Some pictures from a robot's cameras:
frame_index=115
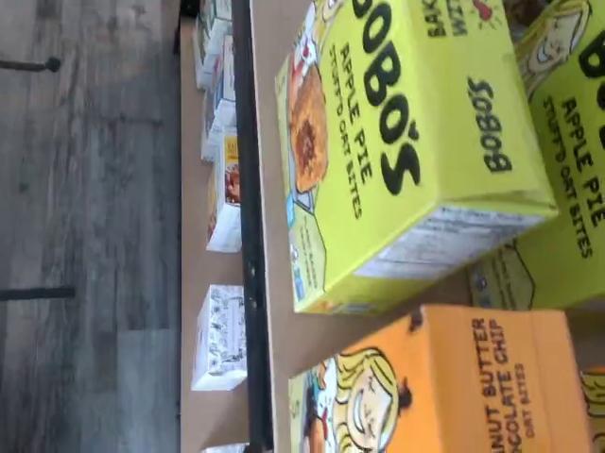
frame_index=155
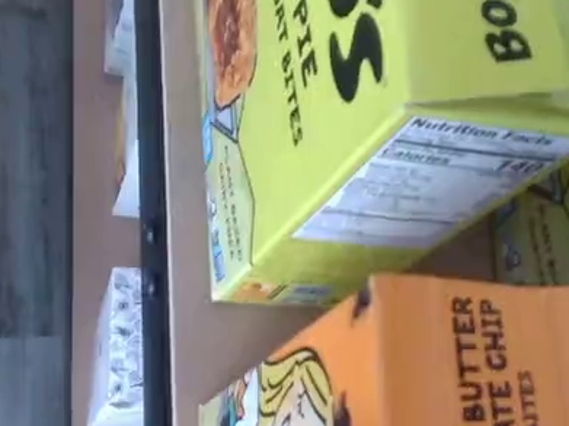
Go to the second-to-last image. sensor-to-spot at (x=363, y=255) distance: 23.1 centimeters
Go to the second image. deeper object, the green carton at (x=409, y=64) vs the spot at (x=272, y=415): the spot at (x=272, y=415)
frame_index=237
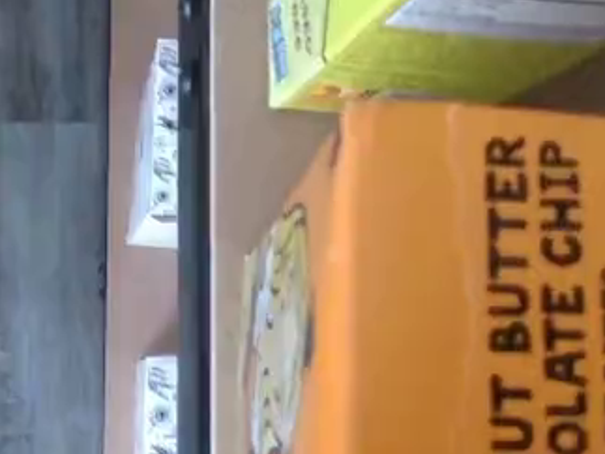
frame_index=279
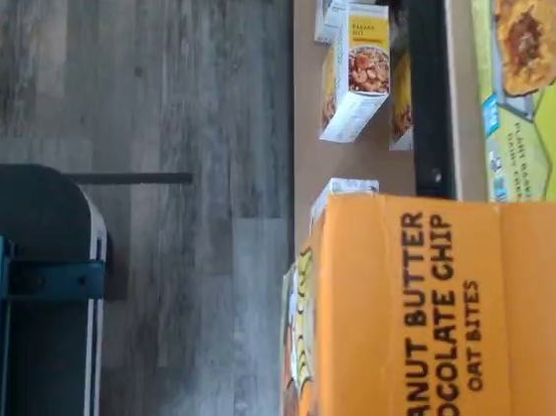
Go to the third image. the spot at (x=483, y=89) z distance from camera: 24.2 centimeters
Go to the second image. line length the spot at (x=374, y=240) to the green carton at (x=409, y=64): 7.9 centimeters
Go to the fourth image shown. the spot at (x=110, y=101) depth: 106.9 centimeters
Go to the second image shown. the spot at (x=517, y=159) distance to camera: 19.2 centimeters
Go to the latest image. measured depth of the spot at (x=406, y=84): 94.4 centimeters
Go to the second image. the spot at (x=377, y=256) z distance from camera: 25.4 centimeters
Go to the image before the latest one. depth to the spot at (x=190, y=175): 30.1 centimeters
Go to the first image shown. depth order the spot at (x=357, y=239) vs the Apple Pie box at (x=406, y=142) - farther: the spot at (x=357, y=239)
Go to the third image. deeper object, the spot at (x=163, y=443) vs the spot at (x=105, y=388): the spot at (x=105, y=388)
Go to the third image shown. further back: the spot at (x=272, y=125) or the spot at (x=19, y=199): the spot at (x=19, y=199)
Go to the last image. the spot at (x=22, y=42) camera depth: 108.2 centimeters
